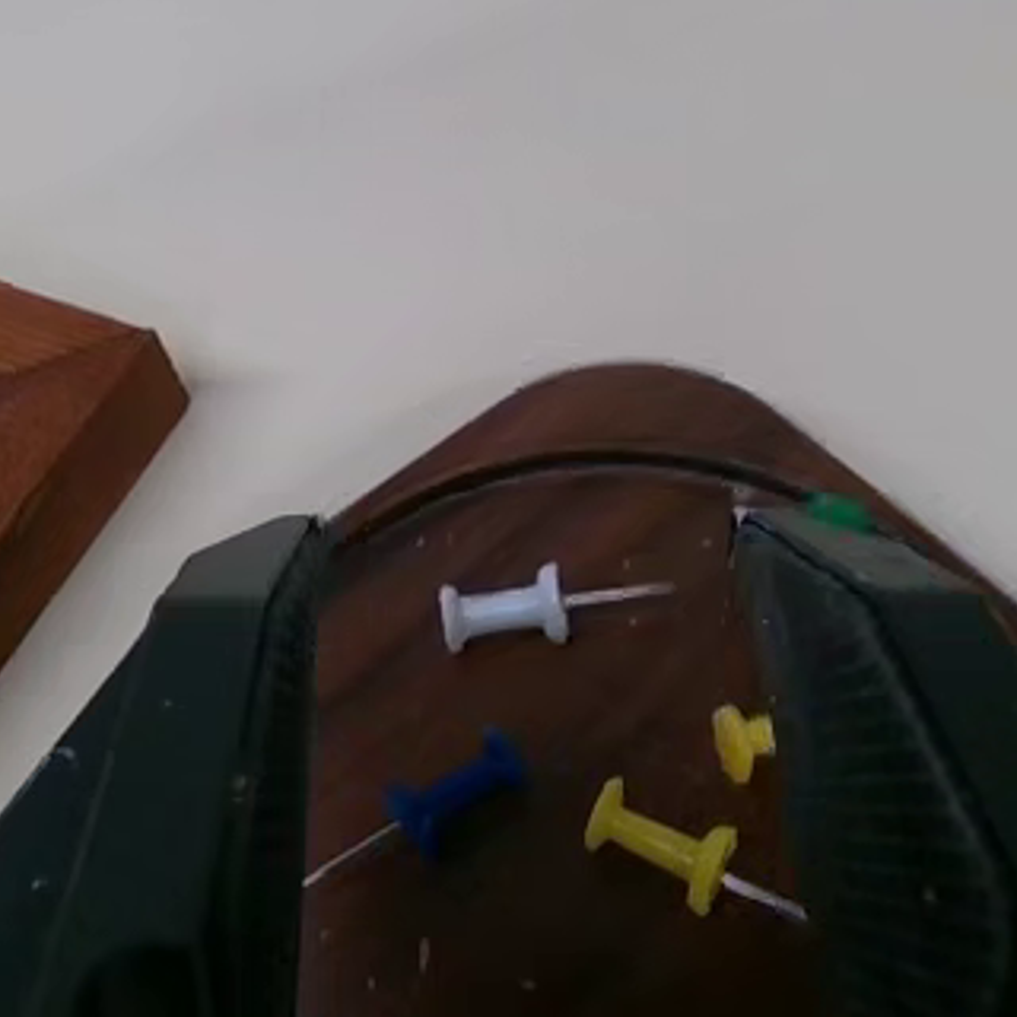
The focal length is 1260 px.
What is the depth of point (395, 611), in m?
0.142
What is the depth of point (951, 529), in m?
0.140
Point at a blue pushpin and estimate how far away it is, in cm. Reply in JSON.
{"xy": [424, 808], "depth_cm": 12.7}
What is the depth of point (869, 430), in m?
0.149
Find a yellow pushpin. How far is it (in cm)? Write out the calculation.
Location: (662, 846)
Edges: (590, 817), (724, 874)
Apparent size = sqrt((724 - 590)**2 + (874 - 817)**2) = 146 px
Physical size ~ 1.4 cm
Depth = focal length * physical size / apparent size = 1260 * 1.4 / 146 = 12.1 cm
